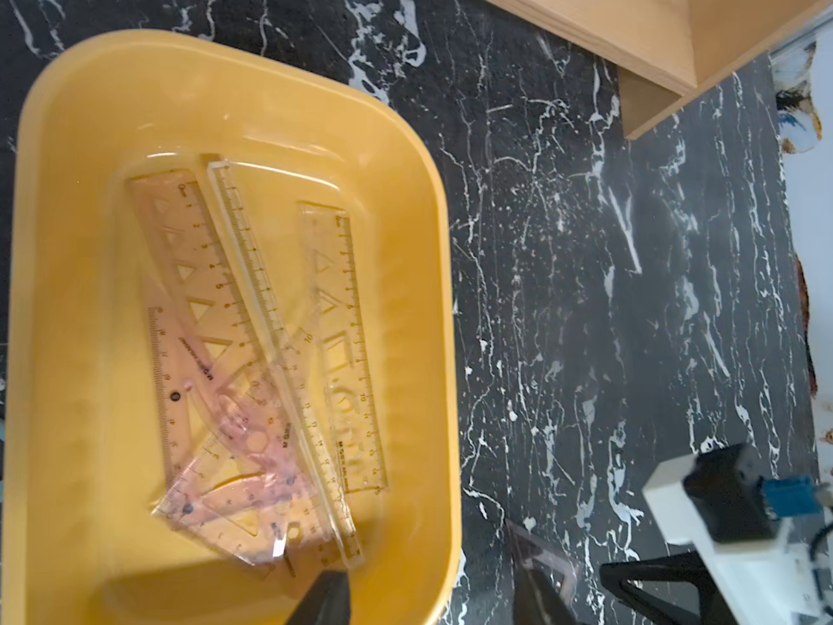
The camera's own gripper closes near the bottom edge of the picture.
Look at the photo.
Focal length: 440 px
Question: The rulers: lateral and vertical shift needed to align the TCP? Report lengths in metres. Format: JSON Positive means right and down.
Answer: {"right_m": -0.093, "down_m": -0.010}

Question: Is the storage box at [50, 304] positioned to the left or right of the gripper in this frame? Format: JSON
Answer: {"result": "left"}

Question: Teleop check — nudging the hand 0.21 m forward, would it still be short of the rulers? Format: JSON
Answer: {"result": false}

